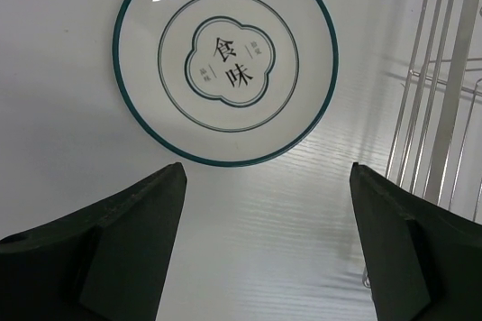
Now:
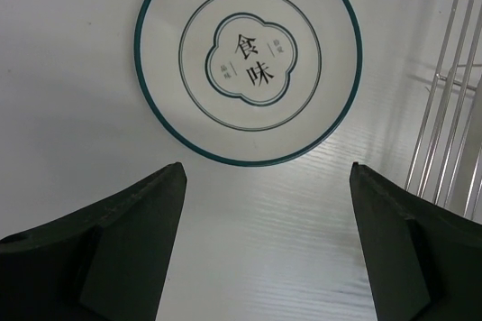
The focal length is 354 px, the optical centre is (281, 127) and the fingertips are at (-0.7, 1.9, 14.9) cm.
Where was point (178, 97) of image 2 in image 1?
[159, 101]
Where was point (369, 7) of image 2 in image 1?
[343, 7]
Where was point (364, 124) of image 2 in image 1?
[342, 121]
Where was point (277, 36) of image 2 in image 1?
[255, 38]
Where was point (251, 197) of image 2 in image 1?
[236, 196]
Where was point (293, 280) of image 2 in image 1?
[279, 277]
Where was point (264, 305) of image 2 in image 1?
[252, 303]
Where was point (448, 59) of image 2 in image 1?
[420, 56]
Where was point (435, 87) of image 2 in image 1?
[409, 83]
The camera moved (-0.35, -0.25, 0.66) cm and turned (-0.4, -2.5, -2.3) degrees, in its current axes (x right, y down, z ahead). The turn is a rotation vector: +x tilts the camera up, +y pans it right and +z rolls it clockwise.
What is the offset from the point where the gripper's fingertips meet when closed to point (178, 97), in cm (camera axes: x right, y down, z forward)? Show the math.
In image 1: (159, 101)
Lens distortion: small
Without the rotation = (159, 101) rotated by (0.4, 2.5, 2.3) degrees = (177, 94)
Shift in y = 94 - 97 = -3 px, too small to triangulate
Estimated depth ≈ 28.3 cm
Right of the camera = (x - centre x) · depth / focal length = (178 - 281) · 28.3 / 354 = -8.2 cm
Down from the camera = (y - centre y) · depth / focal length = (97 - 127) · 28.3 / 354 = -2.4 cm
Offset = (right, down, depth) - fingertips = (-8.2, -2.4, 28.3) - (-0.7, 1.9, 14.9) = (-7.5, -4.3, 13.4) cm
Between the fingers? no
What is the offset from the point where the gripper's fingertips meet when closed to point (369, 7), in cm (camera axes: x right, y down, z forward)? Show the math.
In image 1: (343, 7)
Lens distortion: small
Without the rotation = (343, 7) rotated by (0.4, 2.5, 2.3) degrees = (364, 6)
Shift in x = 364 - 369 = -5 px, too small to triangulate
Estimated depth ≈ 31.6 cm
Right of the camera = (x - centre x) · depth / focal length = (369 - 281) · 31.6 / 354 = 7.9 cm
Down from the camera = (y - centre y) · depth / focal length = (7 - 127) · 31.6 / 354 = -10.7 cm
Offset = (right, down, depth) - fingertips = (7.9, -10.7, 31.6) - (-0.7, 1.9, 14.9) = (8.6, -12.6, 16.7) cm
Between the fingers? no
